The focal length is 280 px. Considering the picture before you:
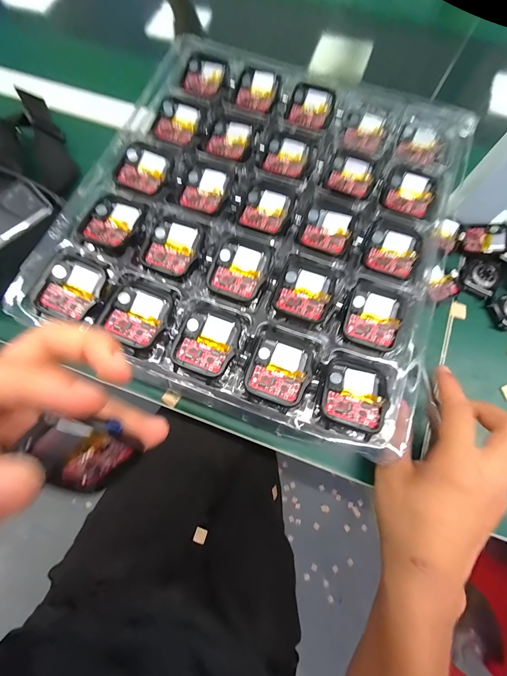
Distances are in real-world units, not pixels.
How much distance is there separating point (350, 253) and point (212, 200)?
109 mm

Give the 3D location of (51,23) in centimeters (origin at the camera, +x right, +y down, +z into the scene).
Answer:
(-72.4, -112.5, 99.9)

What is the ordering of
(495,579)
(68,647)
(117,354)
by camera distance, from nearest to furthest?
(117,354) → (68,647) → (495,579)

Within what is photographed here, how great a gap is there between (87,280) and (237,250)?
10.5cm

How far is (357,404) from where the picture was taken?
0.550 feet

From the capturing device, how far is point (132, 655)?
10.27 inches

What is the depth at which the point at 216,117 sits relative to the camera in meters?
0.233

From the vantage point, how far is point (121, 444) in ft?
0.386

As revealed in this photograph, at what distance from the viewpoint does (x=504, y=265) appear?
0.301m

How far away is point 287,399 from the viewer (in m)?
0.169

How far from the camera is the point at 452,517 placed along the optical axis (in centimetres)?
18.8

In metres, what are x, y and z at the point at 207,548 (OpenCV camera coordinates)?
(-0.062, 0.275, 0.360)

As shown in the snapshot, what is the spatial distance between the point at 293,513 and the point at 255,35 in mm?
2542

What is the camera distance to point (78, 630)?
0.932 ft

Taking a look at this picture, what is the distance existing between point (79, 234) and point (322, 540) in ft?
3.307

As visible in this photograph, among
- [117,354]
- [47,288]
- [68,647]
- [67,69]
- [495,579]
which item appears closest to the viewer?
[117,354]

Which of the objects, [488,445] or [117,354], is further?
[488,445]

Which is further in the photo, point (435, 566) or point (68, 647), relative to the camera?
point (68, 647)

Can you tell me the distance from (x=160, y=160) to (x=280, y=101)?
0.382ft

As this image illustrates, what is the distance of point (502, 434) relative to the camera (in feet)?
0.656

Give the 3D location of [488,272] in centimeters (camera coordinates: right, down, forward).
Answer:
(24.5, -6.9, 29.4)

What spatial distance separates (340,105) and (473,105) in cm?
53.2

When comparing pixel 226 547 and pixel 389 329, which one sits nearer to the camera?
pixel 389 329
